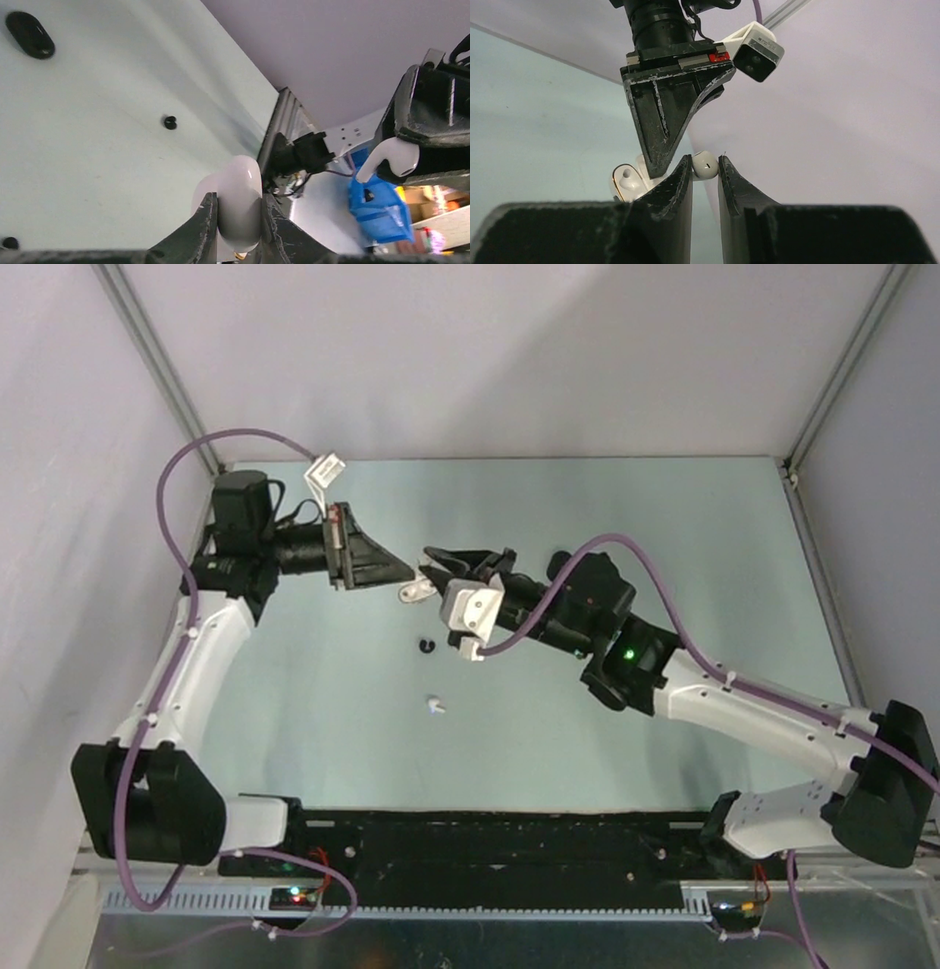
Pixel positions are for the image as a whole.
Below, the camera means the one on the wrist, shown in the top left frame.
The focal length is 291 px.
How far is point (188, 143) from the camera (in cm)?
54.1
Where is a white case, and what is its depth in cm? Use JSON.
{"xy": [234, 180], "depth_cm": 13.8}
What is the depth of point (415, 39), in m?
0.728
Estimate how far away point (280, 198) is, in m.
0.686
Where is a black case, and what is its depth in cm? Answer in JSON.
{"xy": [29, 33], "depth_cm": 37.5}
